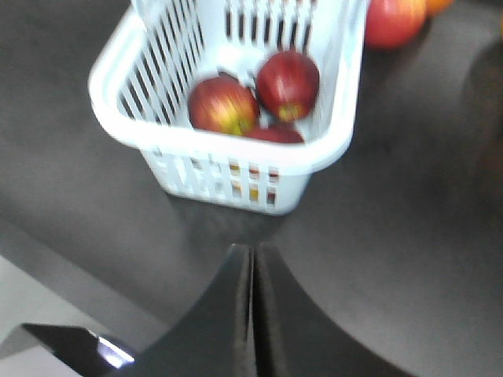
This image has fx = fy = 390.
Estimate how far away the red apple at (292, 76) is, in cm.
41.4
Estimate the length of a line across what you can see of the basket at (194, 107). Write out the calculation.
Real span ≈ 19.0 cm
Endpoints: (93, 107), (354, 107)
Span in pixels = 354 - 93 = 261 px
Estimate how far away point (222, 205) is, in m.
0.41
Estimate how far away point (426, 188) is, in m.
0.42
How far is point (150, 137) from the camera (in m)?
0.28
